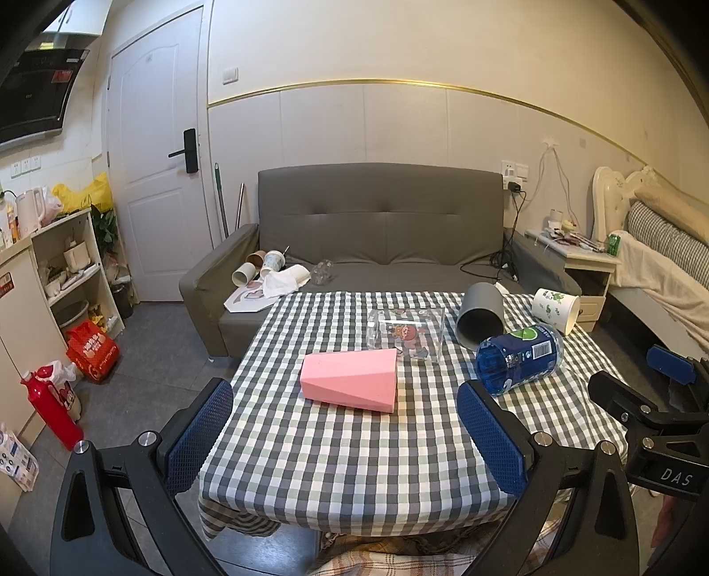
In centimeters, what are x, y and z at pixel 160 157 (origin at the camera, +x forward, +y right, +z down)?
(115.2, -106.5, -85.1)

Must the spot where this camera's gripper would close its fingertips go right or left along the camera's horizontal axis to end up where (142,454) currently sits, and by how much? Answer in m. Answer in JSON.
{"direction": "left", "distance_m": 0.059}

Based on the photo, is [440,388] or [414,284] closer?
[440,388]

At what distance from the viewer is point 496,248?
1.142 metres

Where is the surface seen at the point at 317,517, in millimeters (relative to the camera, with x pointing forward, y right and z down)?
(179, -22, 181)

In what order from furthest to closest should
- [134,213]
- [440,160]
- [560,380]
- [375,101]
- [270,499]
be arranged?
[134,213], [440,160], [375,101], [560,380], [270,499]

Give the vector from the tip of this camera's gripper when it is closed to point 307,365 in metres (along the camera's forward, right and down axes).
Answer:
(0.148, -0.037, 0.029)

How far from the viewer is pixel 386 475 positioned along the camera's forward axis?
0.689 ft

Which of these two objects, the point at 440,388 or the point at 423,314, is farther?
the point at 423,314

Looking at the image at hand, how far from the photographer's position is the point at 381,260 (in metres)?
1.217

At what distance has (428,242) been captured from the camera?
116.9 centimetres

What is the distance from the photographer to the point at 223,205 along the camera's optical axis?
1.272 metres

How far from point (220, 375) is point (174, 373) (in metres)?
0.248

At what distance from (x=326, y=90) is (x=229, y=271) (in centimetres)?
94.6

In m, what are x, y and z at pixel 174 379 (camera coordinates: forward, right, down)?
(1.008, -0.750, 0.337)

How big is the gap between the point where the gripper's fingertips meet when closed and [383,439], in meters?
0.158

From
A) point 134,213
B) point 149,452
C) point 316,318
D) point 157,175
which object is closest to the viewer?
point 149,452

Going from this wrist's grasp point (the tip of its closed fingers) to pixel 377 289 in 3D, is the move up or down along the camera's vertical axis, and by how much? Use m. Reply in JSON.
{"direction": "up", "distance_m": 0.087}

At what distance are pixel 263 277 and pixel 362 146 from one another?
2.463ft

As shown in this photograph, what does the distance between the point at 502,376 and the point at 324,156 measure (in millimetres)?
1217

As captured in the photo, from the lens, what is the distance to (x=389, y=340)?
33.8 centimetres

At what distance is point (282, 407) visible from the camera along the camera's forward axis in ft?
0.935

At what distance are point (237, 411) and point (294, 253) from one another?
1.026 m

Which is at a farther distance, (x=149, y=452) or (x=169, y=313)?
(x=169, y=313)

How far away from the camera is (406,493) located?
0.191m

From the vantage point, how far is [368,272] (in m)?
1.122

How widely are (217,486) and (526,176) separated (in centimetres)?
163.8
